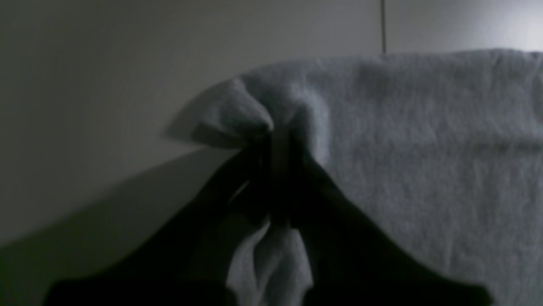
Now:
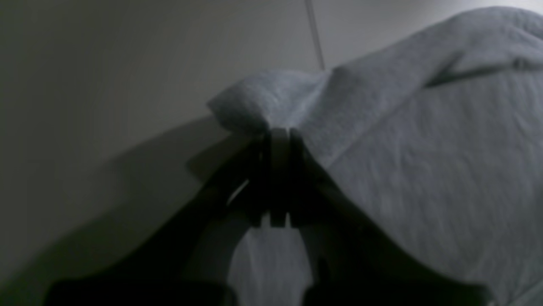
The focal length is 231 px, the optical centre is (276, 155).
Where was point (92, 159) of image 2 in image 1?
[81, 198]
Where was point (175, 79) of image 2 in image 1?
[193, 104]
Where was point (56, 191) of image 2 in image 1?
[36, 232]
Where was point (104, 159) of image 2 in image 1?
[96, 199]
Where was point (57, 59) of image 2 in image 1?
[42, 61]
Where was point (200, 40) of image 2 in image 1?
[231, 53]
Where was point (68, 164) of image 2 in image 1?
[51, 201]
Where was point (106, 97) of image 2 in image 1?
[103, 120]
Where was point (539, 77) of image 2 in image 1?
out of view
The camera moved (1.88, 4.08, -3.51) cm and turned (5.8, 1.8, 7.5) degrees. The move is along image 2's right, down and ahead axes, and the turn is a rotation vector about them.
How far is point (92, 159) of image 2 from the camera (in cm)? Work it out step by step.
Match in image 1: (81, 198)
Lens distortion: small
Without the rotation = (81, 198) rotated by (-5.8, -1.8, -7.5) degrees = (71, 252)
Parallax in y = 252 - 159 = 93 px
Pixels from centre = 252 - 155 = 97 px
Depth = (focal length * move down - pixels from centre * move ahead) / parallax = (231 * 4.08 - 97 * (-3.51)) / 93 = (942.48 - (-340.47)) / 93 = 1282.95 / 93 = 13.8 cm
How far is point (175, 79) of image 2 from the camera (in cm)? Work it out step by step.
Match in image 1: (193, 104)
Lens distortion: small
Without the rotation = (193, 104) rotated by (-5.8, -1.8, -7.5) degrees = (182, 139)
Parallax in y = 139 - 79 = 60 px
Pixels from centre = 139 - 155 = -16 px
Depth = (focal length * move down - pixels from centre * move ahead) / parallax = (231 * 4.08 - (-16) * (-3.51)) / 60 = (942.48 - 56.16) / 60 = 886.32 / 60 = 14.8 cm
